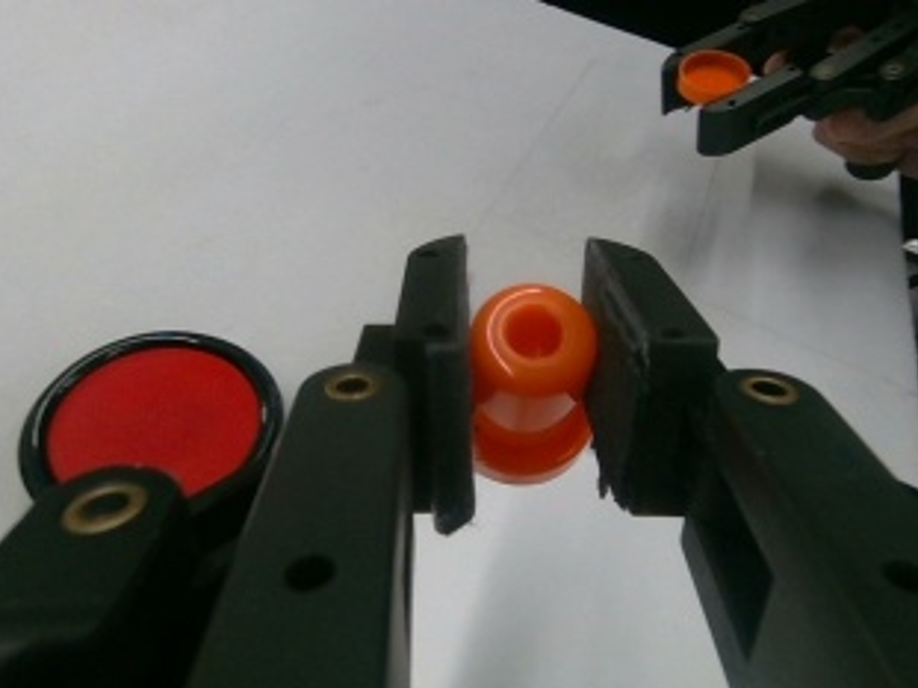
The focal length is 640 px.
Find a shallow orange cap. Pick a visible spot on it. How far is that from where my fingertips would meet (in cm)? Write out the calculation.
Where the fingertips would meet: at (509, 326), depth ≈ 10.8 cm
Shallow orange cap: at (712, 72), depth ≈ 25.3 cm
Ahead = object depth − fingertip depth = 25.3 − 10.8 = 14.5 cm
Right of the fingertips ≈ 8.7 cm
Down from the fingertips ≈ -10.7 cm
Straight-line distance = √(ahead² + right² + down²) = √(14.5² + 8.7² + (-10.7)²) = 20.0 cm
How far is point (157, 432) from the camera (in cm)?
17.9
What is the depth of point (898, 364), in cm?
27.7
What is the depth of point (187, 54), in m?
0.325
